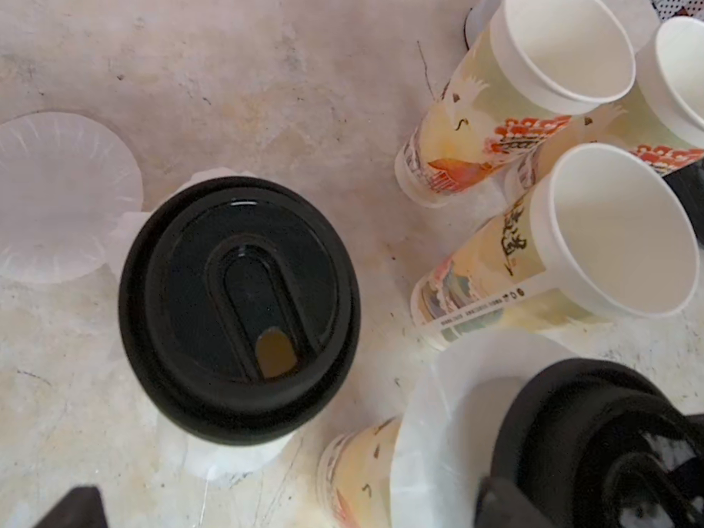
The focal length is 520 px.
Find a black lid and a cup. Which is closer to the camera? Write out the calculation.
Black lid: pixel (241, 317), depth ≈ 17.4 cm
Cup: pixel (575, 35), depth ≈ 32.8 cm
Compare the depths: 17.4 < 32.8
Closer: black lid
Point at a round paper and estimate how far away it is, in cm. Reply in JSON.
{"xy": [46, 182], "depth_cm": 35.5}
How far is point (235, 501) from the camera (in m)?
0.32
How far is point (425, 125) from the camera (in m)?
0.40
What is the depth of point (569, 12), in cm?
32.4
